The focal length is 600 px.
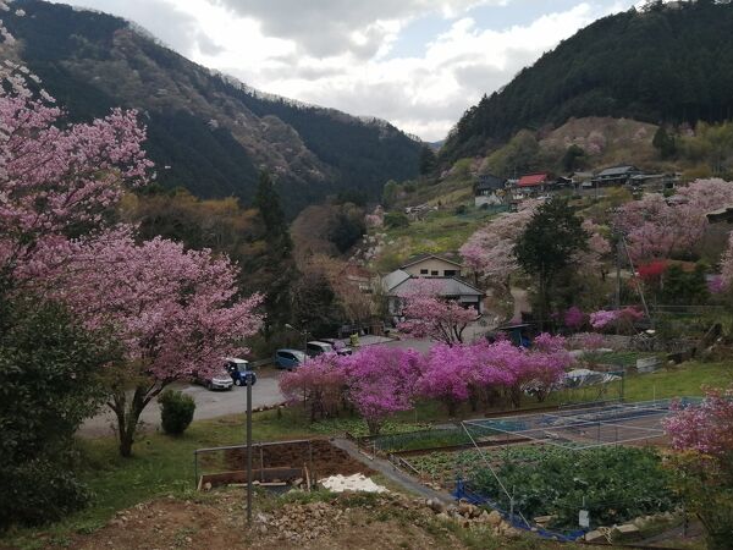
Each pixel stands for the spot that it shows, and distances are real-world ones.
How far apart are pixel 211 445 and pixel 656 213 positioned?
129ft

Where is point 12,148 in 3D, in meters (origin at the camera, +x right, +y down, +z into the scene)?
(-6.48, -2.32, 11.06)

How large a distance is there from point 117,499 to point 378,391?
8.41m

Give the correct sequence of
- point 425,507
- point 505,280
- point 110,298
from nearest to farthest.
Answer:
point 425,507
point 110,298
point 505,280

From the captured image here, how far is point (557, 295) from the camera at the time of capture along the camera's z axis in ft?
110

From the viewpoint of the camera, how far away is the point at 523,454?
45.4ft

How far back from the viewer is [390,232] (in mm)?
69655

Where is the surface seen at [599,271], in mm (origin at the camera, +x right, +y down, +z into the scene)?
(14197, -186, 36268)

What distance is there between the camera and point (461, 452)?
581 inches

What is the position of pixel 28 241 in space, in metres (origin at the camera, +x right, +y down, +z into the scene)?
(-5.74, -0.57, 10.24)

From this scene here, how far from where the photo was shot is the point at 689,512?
878 cm

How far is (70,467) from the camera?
32.4 ft

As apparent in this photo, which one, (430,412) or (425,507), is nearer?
(425,507)

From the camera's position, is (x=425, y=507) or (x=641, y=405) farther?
(x=641, y=405)

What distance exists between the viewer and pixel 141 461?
46.1 feet

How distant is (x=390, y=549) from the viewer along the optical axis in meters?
7.57

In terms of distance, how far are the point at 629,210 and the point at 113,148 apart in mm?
41564

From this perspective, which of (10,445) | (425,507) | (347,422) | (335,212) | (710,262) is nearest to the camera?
(10,445)

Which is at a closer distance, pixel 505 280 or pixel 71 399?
pixel 71 399

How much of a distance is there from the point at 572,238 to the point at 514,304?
10644 millimetres

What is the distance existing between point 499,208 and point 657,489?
2469 inches

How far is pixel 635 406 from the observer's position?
53.0 ft

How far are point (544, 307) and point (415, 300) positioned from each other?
10.0m
